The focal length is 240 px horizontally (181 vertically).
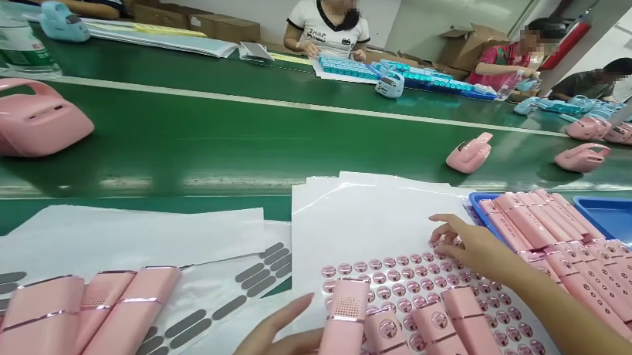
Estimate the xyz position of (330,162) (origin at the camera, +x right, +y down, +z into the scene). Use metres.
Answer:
(0.103, -0.143, 1.702)

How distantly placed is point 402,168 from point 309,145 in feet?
2.245

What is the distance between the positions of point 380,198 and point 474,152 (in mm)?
263

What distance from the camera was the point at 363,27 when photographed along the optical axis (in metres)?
1.204

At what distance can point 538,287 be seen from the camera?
0.726ft

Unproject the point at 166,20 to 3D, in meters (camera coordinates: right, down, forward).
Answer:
(-1.148, -1.629, 2.004)

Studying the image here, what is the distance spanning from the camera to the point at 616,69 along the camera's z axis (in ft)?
4.175

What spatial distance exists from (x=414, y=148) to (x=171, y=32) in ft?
4.556

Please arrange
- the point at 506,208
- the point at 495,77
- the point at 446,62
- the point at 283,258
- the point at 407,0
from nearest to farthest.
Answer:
the point at 283,258, the point at 506,208, the point at 495,77, the point at 407,0, the point at 446,62

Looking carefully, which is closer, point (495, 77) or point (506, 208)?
point (506, 208)

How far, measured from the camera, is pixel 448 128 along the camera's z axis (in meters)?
1.303

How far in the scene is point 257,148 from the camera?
1.642 meters

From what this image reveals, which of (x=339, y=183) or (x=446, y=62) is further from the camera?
(x=446, y=62)

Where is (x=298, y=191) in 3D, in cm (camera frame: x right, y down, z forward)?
(-2.6, 2.8, 42.3)

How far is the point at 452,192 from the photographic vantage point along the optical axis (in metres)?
0.438

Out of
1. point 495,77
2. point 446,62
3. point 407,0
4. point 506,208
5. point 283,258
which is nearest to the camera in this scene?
point 283,258

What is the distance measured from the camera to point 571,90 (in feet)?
5.235

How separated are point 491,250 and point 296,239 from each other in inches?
9.71

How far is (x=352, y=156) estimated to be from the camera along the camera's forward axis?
164.5cm

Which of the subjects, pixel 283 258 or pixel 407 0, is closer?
pixel 283 258

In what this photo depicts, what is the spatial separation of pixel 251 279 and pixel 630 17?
13.610 feet

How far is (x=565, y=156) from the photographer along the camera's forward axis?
0.568m

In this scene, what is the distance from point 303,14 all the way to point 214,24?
126.1 centimetres
